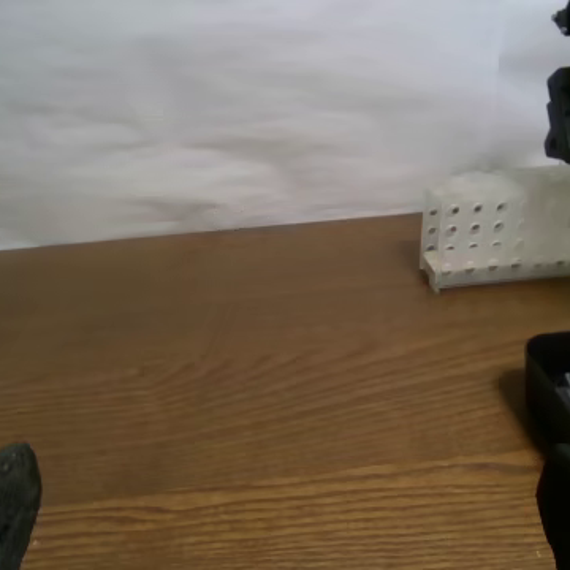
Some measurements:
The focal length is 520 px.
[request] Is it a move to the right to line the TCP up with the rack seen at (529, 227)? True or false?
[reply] true
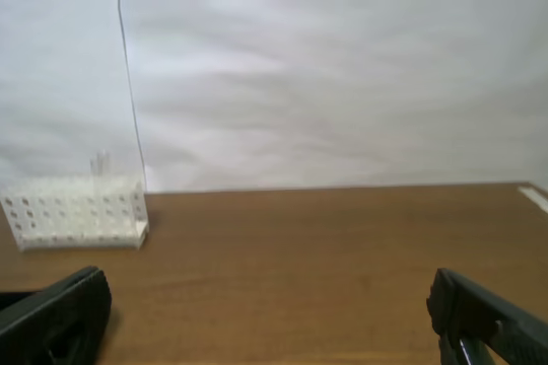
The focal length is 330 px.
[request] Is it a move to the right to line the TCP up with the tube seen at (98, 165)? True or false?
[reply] false
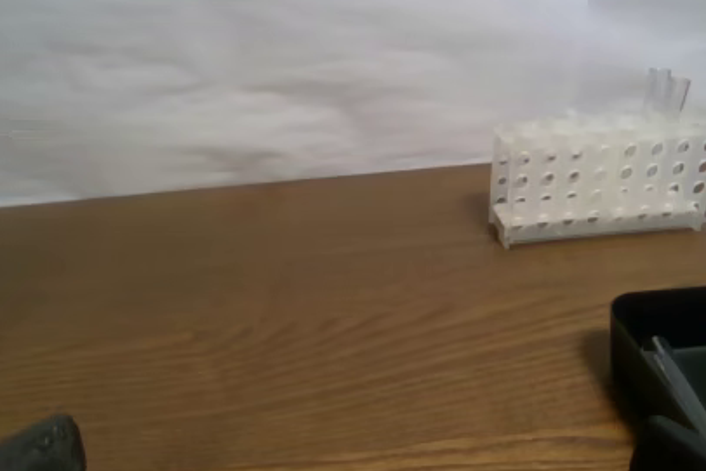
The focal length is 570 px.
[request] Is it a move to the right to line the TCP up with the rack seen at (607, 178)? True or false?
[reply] true
